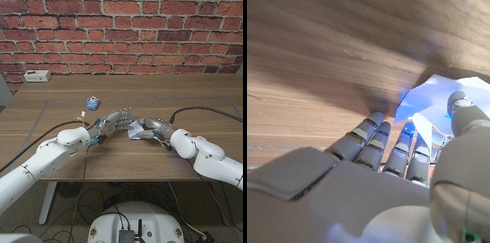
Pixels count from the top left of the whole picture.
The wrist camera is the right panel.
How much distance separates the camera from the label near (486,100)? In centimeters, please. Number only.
11.2

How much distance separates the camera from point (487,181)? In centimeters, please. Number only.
4.4

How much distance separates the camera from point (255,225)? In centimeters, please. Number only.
5.7

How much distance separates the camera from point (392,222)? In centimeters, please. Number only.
5.7

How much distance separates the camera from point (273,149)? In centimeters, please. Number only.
25.0

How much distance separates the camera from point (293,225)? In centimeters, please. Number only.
5.7

